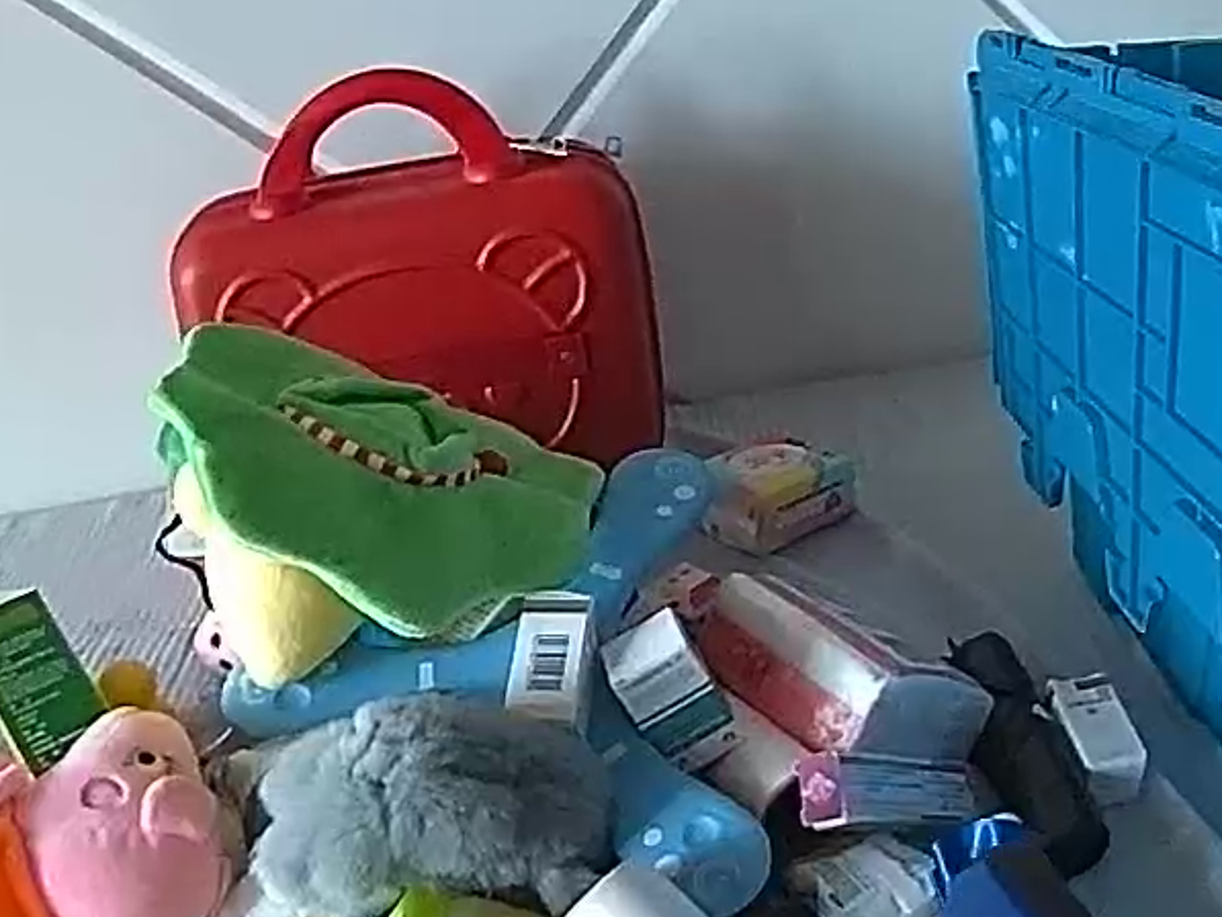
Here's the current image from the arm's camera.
Direction check: does moving the red carry case seen at (434, 295) to the pink pig plush seen at (107, 848) mean going left or right in the image?
Left.
To bring the grey plush seen at (434, 797) to the pink pig plush seen at (107, 848), is the motion to the right or to the left in the image?
Left.
Which vertical direction in the frame gets the grey plush seen at (434, 797) over to the red carry case seen at (434, 295)?
Up.
